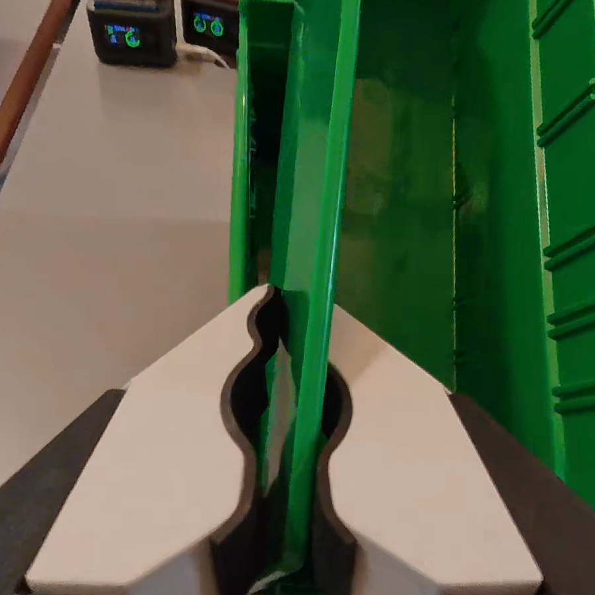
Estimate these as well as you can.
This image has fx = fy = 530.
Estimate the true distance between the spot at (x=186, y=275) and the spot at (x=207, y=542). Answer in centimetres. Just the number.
33.1
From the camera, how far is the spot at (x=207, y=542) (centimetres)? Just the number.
6.6
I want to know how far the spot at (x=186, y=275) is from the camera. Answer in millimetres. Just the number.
387
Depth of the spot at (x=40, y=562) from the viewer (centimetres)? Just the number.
6.3
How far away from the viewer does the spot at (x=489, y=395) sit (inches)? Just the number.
7.8
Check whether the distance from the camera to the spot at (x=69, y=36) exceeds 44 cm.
Yes
